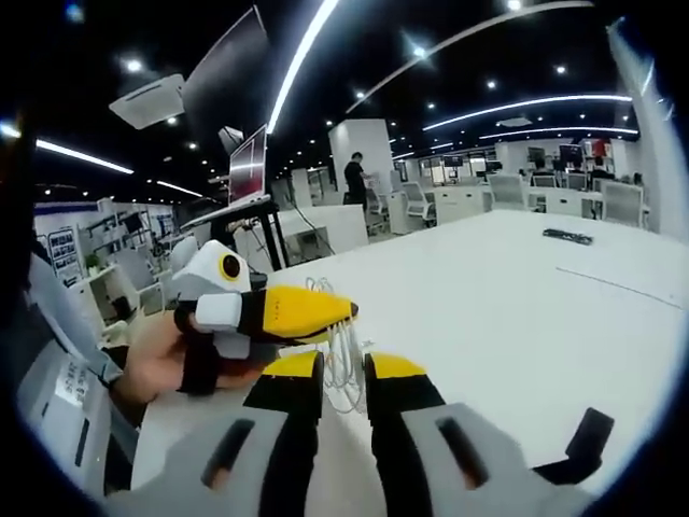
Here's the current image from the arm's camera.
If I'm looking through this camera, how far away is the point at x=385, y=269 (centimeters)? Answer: around 41.0 cm
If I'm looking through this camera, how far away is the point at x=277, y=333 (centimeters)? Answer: around 11.2 cm
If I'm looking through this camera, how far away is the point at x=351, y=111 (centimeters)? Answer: around 405.2 cm
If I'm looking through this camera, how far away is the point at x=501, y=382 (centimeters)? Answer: around 12.4 cm
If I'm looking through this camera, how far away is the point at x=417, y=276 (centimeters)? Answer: around 35.6 cm
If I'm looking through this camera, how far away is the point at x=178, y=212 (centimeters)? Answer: around 466.5 cm
